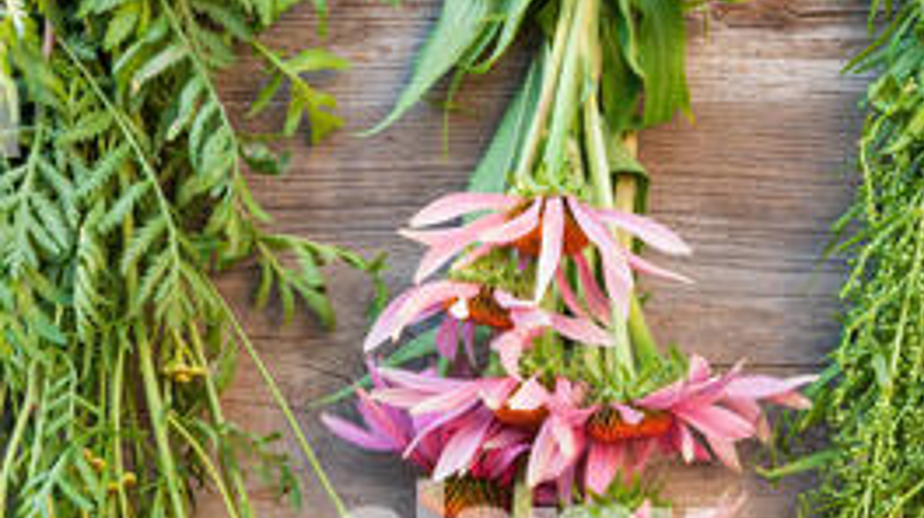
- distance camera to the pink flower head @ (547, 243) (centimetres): 89.4
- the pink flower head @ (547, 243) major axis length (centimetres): 8.5
